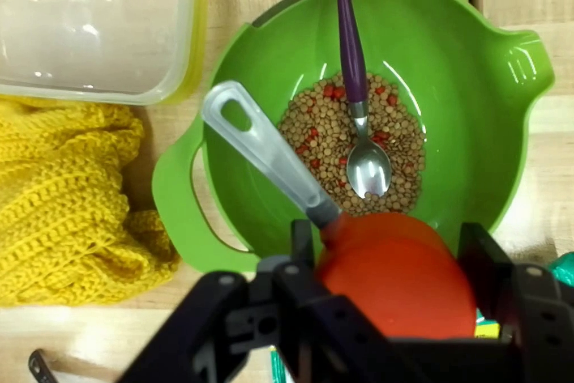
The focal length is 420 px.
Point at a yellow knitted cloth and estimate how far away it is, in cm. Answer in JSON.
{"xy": [59, 210], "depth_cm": 28.0}
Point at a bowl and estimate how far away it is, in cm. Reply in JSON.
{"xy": [471, 114], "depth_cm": 27.8}
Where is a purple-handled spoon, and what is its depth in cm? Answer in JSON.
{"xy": [352, 56], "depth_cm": 25.2}
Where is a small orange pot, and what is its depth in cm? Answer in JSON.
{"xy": [398, 283], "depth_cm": 13.9}
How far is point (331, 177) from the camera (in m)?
0.317
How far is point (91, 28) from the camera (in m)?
0.339
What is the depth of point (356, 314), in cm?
9.6
